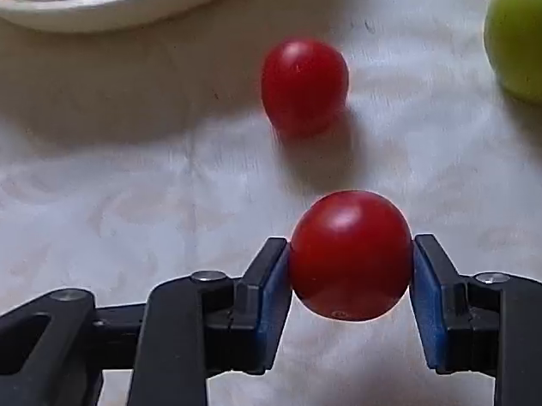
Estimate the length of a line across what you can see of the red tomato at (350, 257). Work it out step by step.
Actual size ≈ 3.0 cm
Edge pixels: (350, 191), (350, 322)
Apparent size = 322 - 191 = 131 px
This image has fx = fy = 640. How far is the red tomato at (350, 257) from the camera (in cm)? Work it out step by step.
Depth = focal length × actual size / apparent size = 640 × 3.0 / 131 = 14.7 cm
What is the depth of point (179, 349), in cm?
8.0
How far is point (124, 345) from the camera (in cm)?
9.6
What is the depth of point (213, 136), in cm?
21.3
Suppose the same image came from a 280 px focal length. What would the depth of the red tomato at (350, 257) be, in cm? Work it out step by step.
Depth = focal length × actual size / apparent size = 280 × 3.0 / 131 = 6.4 cm
